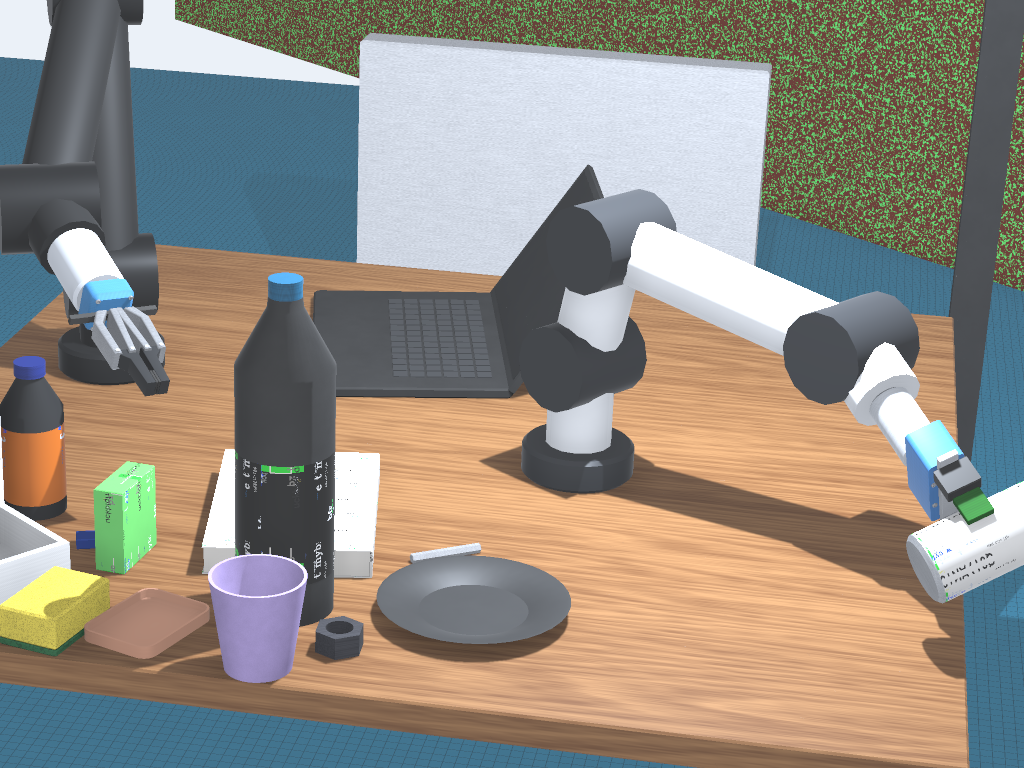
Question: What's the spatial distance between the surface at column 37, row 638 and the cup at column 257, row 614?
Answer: 0.21 m

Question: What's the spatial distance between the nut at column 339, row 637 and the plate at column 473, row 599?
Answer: 0.16 m

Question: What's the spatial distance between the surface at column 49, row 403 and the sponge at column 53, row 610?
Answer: 0.29 m

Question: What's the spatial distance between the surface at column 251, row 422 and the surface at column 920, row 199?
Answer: 3.53 m

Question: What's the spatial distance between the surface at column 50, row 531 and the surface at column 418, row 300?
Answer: 0.82 m

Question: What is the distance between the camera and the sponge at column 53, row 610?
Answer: 1.93 m

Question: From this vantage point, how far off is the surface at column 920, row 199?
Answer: 5.23 m

